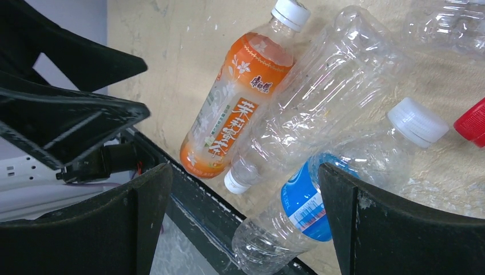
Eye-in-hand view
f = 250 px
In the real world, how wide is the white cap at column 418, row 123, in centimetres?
Something like 2.1 centimetres.
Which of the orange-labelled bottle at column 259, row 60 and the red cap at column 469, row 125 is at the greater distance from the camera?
Farther: the orange-labelled bottle
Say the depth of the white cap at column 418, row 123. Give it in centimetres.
14.4 centimetres or so.
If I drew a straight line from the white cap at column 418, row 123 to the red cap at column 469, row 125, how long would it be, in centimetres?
Best guess: 2.3 centimetres.
